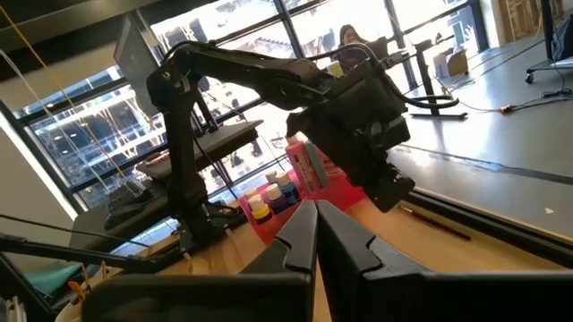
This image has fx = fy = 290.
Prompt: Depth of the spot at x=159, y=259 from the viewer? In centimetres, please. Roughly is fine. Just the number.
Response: 66

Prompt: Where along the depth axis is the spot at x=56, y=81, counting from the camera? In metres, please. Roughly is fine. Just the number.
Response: 2.84

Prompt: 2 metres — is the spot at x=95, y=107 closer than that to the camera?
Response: no

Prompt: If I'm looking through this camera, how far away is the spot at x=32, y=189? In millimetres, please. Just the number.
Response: 2846

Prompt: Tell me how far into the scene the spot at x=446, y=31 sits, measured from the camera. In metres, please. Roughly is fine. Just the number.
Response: 4.40

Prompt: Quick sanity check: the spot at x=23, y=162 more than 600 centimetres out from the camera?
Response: no

